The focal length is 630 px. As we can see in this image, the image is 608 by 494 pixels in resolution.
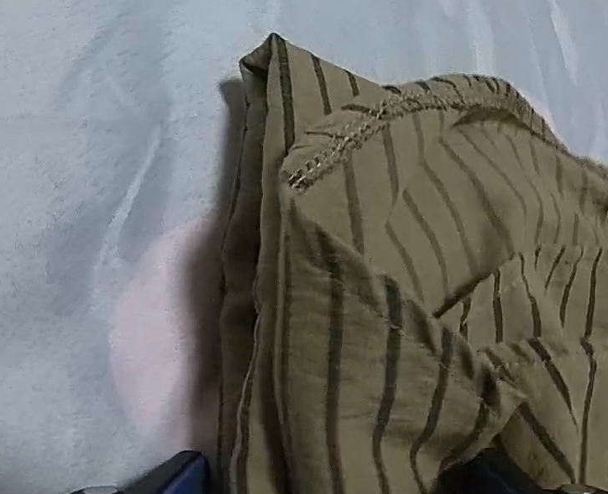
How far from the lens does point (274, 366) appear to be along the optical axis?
0.389 ft

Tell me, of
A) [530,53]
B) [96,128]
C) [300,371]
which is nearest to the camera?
[300,371]

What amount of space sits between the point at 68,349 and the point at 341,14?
14.3 centimetres

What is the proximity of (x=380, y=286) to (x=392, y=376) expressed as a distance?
0.018 m

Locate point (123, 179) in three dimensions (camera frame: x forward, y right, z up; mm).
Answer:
(143, -43, 16)

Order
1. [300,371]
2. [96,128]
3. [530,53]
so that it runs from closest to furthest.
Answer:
[300,371] < [96,128] < [530,53]

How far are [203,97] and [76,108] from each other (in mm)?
37

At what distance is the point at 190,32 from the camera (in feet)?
0.535

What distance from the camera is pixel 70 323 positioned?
12.9cm

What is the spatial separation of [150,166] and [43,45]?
0.132 feet

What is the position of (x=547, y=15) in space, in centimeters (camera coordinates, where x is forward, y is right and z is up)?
(32.7, 13.8, 13.8)

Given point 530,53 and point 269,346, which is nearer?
point 269,346

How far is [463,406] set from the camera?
4.79 inches

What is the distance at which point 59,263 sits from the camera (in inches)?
5.10

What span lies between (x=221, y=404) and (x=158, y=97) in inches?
3.07

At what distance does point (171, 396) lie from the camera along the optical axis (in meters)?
0.142

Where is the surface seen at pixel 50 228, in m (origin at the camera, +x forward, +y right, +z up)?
(0.129, -0.055, 0.005)

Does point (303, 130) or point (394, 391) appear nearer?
point (394, 391)

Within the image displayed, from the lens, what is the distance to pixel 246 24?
0.177 metres

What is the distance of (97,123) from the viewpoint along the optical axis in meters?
0.141

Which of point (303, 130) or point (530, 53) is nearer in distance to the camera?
point (303, 130)

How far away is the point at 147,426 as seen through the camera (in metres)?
0.136

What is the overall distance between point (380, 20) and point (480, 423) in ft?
0.508
